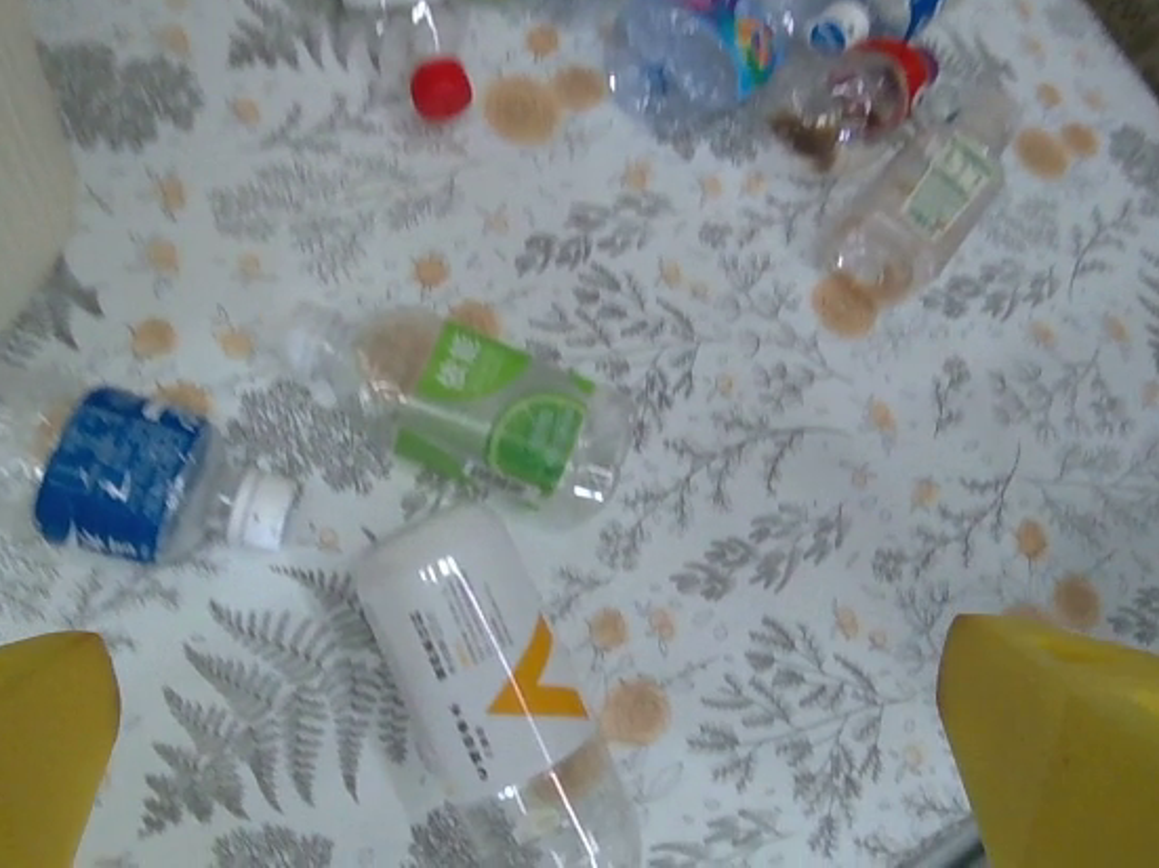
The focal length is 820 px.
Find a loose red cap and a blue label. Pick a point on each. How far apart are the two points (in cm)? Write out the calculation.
Loose red cap: pixel (438, 91), depth ≈ 42.5 cm
Blue label: pixel (120, 473), depth ≈ 30.4 cm
Offset in the image plane ≈ 21.3 cm
Depth offset = 42.5 - 30.4 = 12.1 cm
Total distance = √(offset in the image plane² + depth offset²) = √(21.3² + 12.1²) = 24.5 cm
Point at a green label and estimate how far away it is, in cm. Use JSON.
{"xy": [489, 410], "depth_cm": 34.8}
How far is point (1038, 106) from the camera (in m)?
0.57
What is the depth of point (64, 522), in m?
0.30
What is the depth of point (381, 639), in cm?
31.7
